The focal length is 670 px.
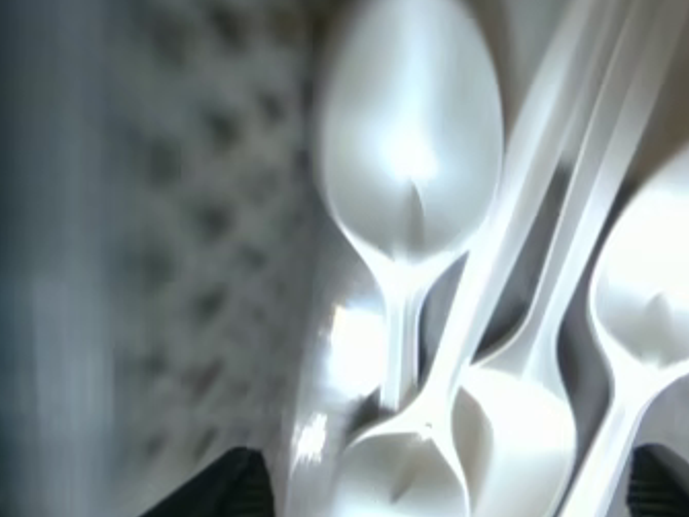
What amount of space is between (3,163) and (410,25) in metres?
0.102

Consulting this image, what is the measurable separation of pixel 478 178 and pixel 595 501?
0.097 metres

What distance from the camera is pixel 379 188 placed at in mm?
136

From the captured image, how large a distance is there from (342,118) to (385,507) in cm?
9.1

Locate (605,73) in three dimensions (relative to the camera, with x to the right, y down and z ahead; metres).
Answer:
(0.054, -0.038, 0.131)

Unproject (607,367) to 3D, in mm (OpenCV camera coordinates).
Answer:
(62, 26, 149)

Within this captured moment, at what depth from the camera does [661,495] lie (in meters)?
0.078

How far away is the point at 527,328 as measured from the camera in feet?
0.500

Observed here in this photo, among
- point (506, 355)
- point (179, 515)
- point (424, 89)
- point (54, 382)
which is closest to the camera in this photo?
point (179, 515)

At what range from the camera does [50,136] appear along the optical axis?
16.0 centimetres

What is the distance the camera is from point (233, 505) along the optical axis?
82mm

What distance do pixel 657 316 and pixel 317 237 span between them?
0.253 ft

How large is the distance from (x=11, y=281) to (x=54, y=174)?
3.2 centimetres

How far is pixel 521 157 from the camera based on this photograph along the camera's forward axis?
13.5 centimetres

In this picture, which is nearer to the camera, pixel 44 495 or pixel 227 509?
pixel 227 509

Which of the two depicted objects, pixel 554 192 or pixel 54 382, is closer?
pixel 554 192

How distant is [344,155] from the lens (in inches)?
5.26

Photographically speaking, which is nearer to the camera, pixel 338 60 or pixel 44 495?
pixel 338 60

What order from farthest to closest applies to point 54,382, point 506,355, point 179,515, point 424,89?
point 54,382, point 506,355, point 424,89, point 179,515

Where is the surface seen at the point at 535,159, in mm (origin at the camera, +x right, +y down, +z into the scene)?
(40, -21, 136)

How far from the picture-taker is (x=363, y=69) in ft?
0.411

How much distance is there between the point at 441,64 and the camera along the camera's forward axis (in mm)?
123
